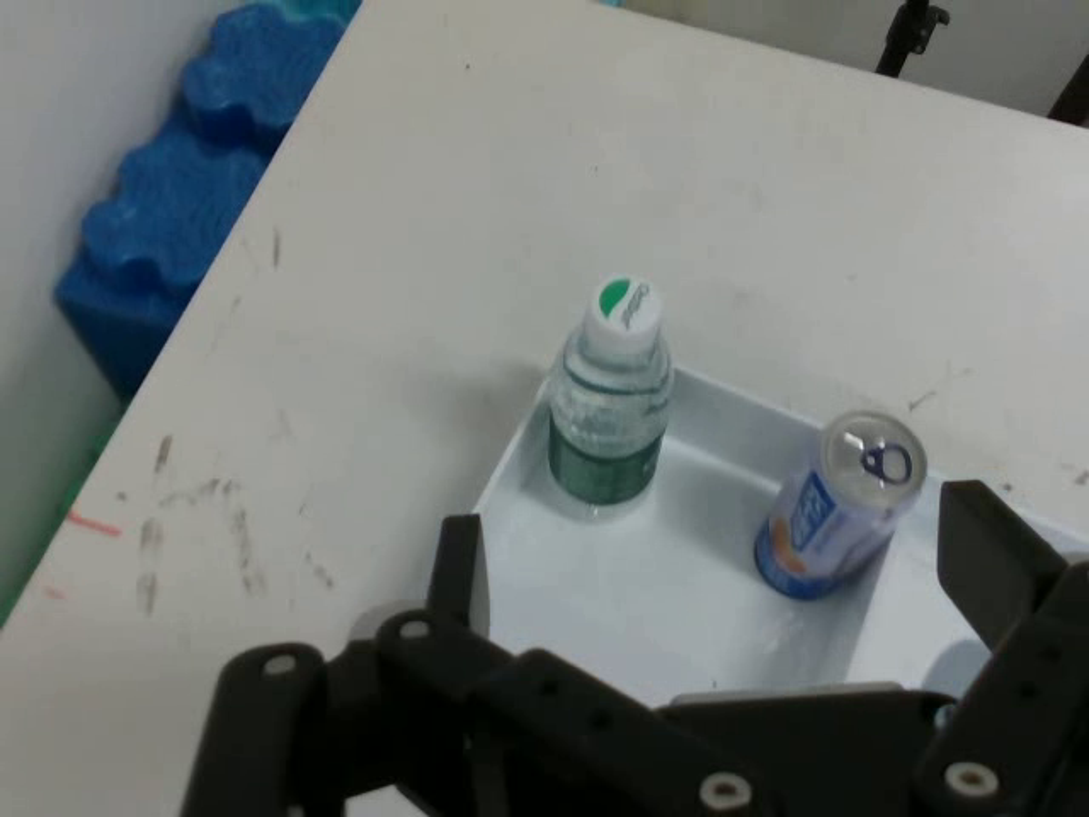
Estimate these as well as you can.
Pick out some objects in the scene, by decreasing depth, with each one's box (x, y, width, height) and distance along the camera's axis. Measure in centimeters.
1. blue foam block: [182, 3, 162, 150], 81.3 cm
2. blue foam block: [56, 114, 211, 283], 72.8 cm
3. white plastic tray: [476, 371, 511, 334], 56.6 cm
4. blue beverage can: [754, 412, 173, 187], 46.4 cm
5. clear plastic water bottle: [548, 279, 126, 227], 45.5 cm

